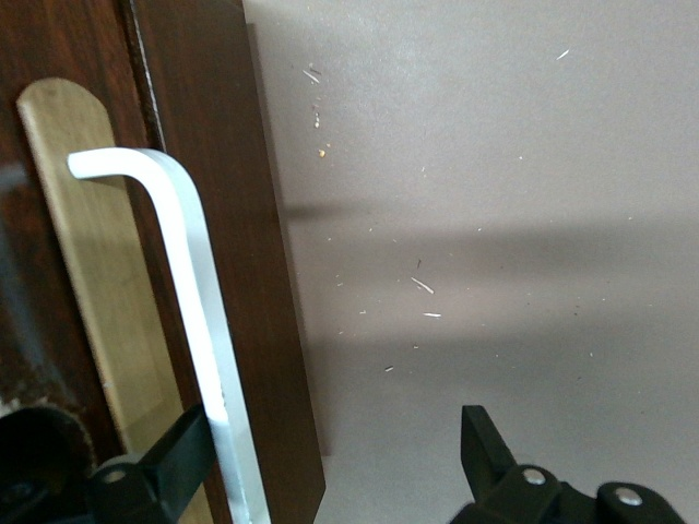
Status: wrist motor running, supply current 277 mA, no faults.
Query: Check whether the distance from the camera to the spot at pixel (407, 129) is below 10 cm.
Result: Nope.
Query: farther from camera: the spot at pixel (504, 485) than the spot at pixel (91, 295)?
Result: Nope.
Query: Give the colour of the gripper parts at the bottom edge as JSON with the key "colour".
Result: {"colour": "black"}
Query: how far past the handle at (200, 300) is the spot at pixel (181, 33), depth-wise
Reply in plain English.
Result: About 5.6 cm.
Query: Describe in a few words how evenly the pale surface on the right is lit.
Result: Unevenly, with soft shadow bands
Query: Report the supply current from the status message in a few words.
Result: 277 mA
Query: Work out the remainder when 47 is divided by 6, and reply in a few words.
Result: The remainder is 5
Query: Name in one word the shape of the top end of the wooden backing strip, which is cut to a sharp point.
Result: Rounded
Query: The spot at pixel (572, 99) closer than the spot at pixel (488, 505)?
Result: Nope.
